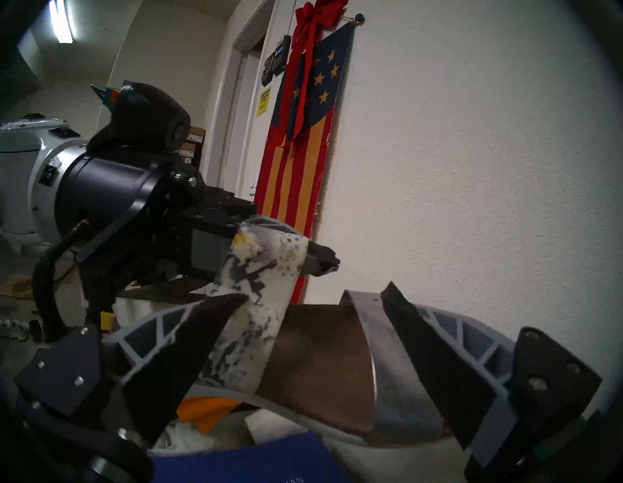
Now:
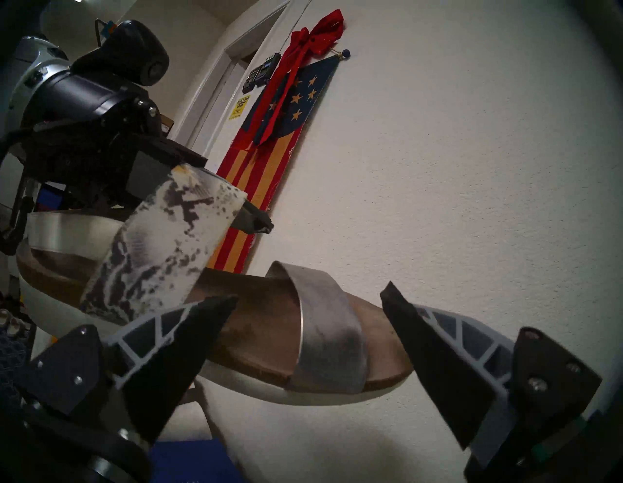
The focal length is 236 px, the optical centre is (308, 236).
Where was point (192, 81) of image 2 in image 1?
[210, 86]
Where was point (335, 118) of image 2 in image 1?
[366, 91]
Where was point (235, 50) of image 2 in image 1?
[243, 42]
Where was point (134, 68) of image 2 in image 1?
[153, 135]
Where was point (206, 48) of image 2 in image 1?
[214, 49]
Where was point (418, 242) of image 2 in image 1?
[490, 218]
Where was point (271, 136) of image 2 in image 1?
[303, 126]
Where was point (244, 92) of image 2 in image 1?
[264, 84]
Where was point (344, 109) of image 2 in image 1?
[374, 79]
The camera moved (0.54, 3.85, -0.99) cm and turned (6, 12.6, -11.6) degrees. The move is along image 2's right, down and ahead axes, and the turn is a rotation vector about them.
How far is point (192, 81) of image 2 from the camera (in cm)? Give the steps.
Match in image 1: (210, 86)
Lens distortion: too large to triangulate
Depth ≈ 201.9 cm
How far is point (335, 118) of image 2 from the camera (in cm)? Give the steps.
Match in image 1: (366, 91)
Lens distortion: too large to triangulate
Depth ≈ 50.4 cm
